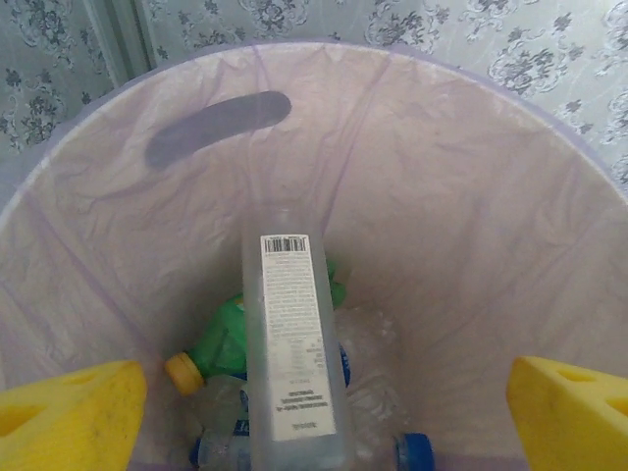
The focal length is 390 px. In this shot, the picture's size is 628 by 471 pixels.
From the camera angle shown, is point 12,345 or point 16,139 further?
point 16,139

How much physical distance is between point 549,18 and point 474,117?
172 mm

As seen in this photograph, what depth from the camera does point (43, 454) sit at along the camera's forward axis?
0.062m

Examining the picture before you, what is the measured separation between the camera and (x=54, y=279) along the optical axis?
0.505 feet

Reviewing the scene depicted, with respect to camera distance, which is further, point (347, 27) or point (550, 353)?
point (347, 27)

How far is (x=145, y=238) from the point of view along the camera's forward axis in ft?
0.706

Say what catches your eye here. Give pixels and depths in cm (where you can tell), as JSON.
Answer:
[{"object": "white label", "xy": [294, 342]}, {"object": "green bottle", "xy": [220, 342]}, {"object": "pink bin", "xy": [442, 216], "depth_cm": 26.3}]

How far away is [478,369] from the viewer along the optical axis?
273mm

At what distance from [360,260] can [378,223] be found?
50mm

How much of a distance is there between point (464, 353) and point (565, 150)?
0.165 meters

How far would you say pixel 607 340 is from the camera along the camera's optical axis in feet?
0.585

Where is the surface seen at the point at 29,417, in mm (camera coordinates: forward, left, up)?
(69, 53, -33)

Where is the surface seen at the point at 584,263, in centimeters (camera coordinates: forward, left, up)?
(19.1, -13.3, -1.4)

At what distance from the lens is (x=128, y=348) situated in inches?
8.69

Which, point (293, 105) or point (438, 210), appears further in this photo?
point (438, 210)

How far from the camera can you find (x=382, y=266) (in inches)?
13.08

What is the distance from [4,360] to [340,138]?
195 mm

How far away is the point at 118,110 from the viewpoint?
0.510 ft
